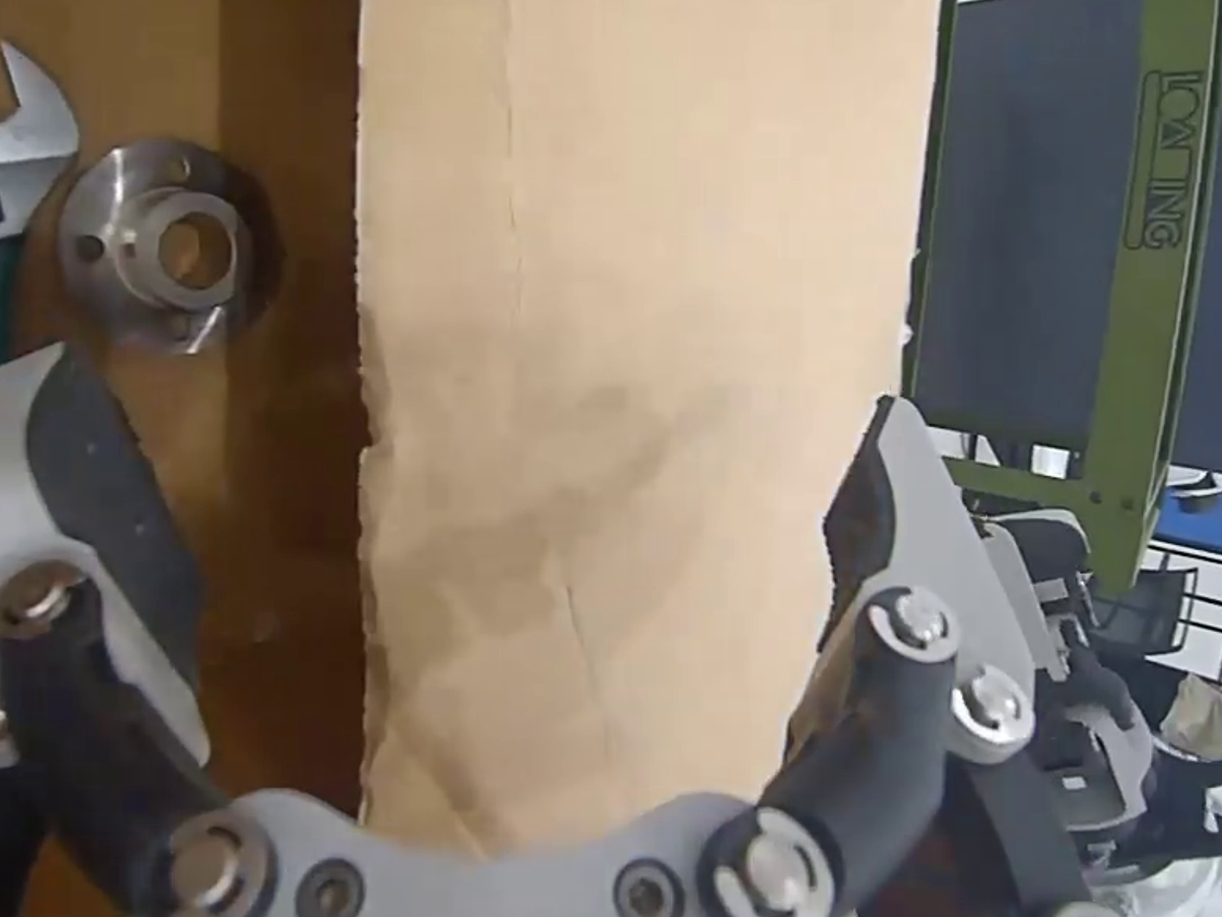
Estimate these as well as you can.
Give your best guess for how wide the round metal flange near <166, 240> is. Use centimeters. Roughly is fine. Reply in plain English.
That'd be about 6 centimetres.
